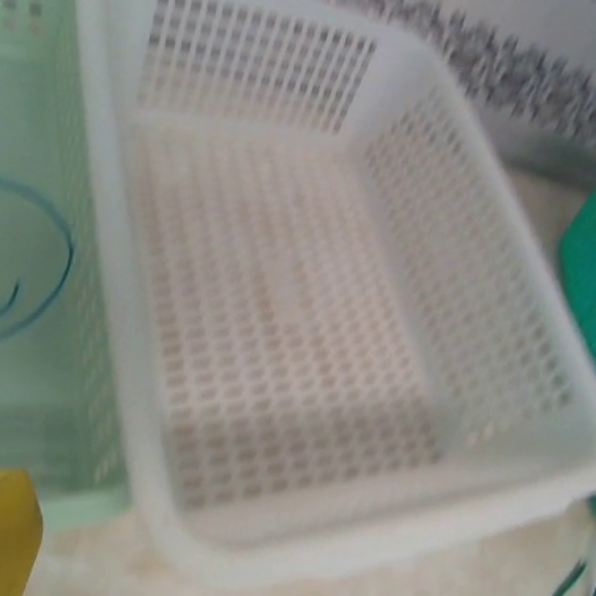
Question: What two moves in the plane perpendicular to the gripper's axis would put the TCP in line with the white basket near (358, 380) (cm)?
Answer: right: 0.8; down: 16.3

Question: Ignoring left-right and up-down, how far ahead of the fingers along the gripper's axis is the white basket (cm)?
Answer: 26.3

